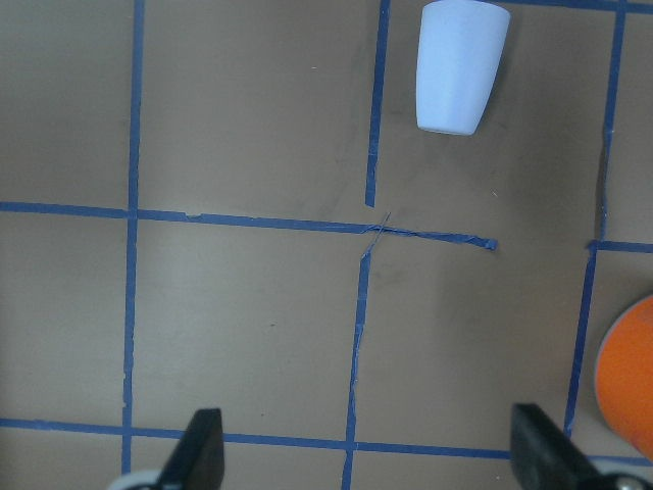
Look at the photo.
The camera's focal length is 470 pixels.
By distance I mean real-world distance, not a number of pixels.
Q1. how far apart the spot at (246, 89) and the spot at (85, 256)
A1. 242 millimeters or so.

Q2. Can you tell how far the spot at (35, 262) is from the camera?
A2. Its depth is about 495 millimeters.

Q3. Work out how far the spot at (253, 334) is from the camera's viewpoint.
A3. The depth is 505 millimeters.

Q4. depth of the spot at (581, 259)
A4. It's about 496 millimeters away.

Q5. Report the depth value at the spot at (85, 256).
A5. Close to 495 millimeters.

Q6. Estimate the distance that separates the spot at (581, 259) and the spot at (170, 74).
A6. Approximately 463 millimeters.

